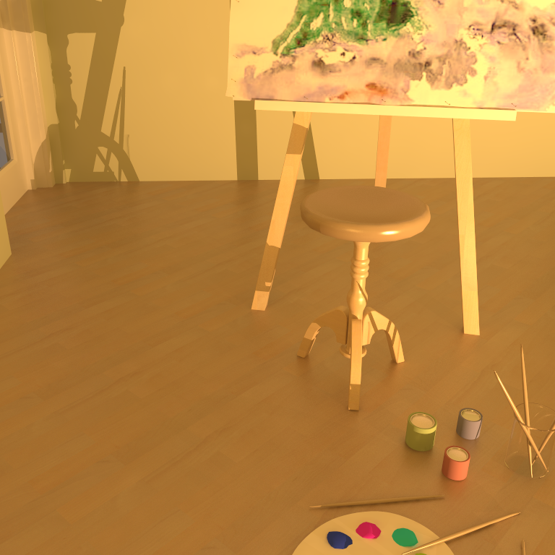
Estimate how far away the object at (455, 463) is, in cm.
157.0
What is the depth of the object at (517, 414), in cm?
153.5
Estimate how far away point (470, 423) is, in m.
1.676
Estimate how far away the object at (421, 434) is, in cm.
166.7
